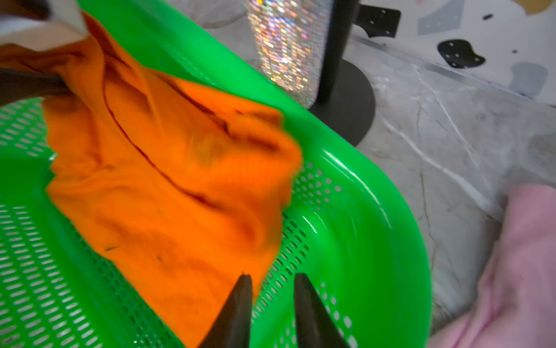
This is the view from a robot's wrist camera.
How much do I need to move up or down, in my own frame, to center the gripper on the orange t-shirt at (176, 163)?
(1) up by 3.2 cm
(2) down by 3.2 cm
(1)
what's the forward distance to the orange t-shirt from the fingertips along the gripper's pointing direction
(1) 3.1 cm
(2) 6.2 cm
(3) 12.3 cm
(2)
Relative to where the hand is now, is the orange t-shirt left or right?
(1) right
(2) left
(2)
